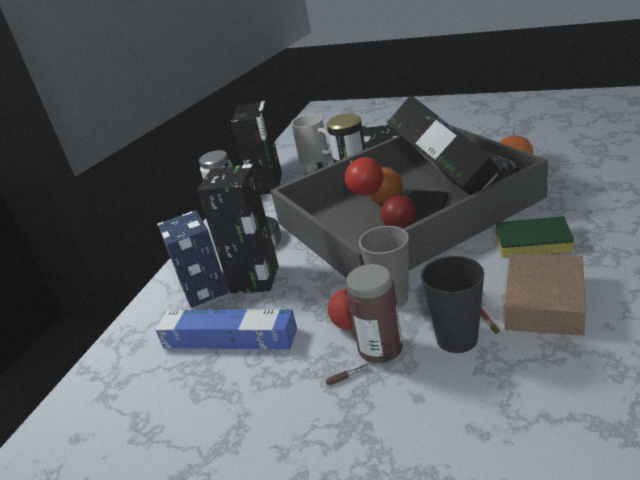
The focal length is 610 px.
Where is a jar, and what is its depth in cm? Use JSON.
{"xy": [374, 313], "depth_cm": 77.1}
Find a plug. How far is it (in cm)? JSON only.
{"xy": [344, 375], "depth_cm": 80.6}
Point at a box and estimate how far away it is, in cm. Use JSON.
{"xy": [545, 294], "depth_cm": 82.0}
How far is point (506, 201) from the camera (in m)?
1.04
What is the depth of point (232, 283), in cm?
100.9
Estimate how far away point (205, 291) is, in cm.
100.5
